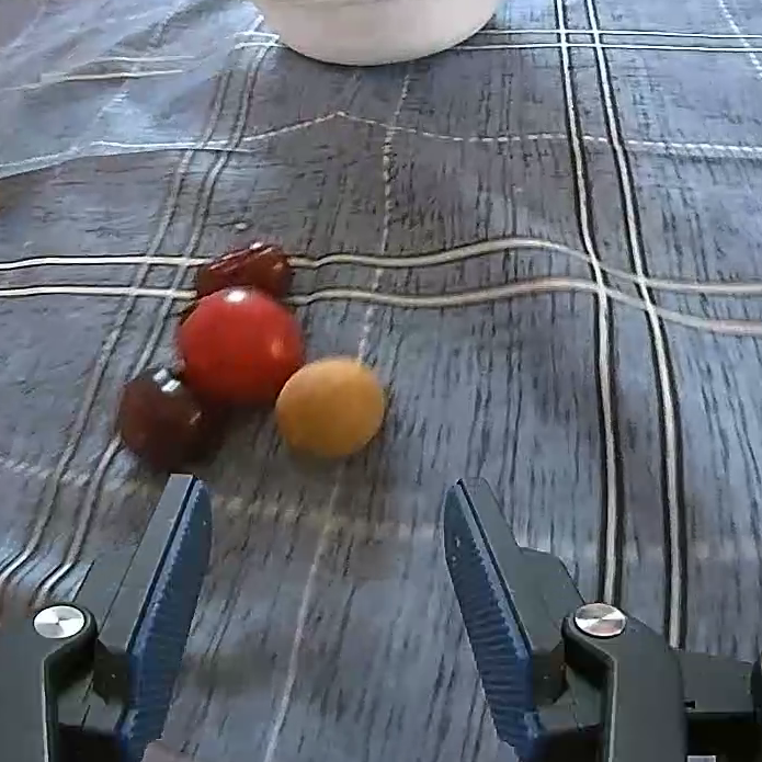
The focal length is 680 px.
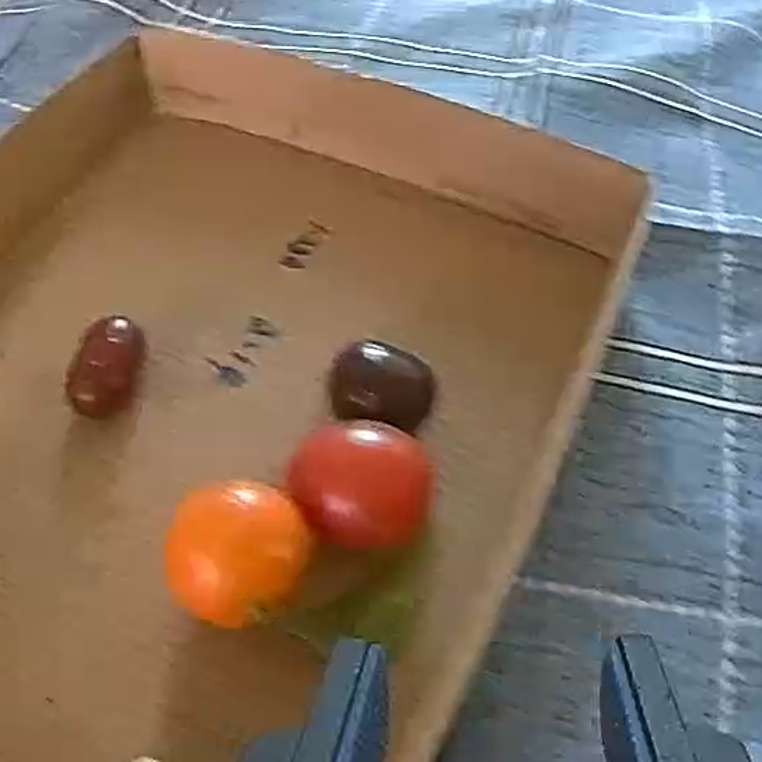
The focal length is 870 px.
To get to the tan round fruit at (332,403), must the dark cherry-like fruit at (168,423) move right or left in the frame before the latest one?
Right.
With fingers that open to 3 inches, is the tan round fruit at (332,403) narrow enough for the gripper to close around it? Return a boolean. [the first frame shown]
True
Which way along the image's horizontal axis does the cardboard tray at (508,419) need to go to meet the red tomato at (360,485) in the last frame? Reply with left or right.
Left.
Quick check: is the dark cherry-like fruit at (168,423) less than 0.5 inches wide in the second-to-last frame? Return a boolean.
False
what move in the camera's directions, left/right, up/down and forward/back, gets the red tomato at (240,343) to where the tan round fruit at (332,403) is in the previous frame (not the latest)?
0.9 inches right / 0.5 inches down / 0.6 inches back.
